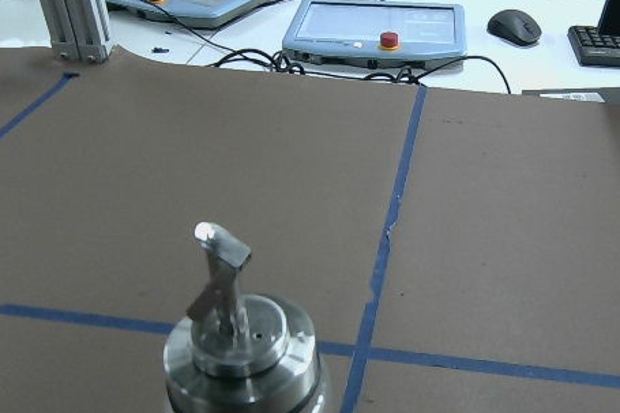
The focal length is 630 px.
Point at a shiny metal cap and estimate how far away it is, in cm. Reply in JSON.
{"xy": [241, 361], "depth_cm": 20.4}
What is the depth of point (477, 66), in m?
1.02
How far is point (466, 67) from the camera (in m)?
1.02
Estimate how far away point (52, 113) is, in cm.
65.3
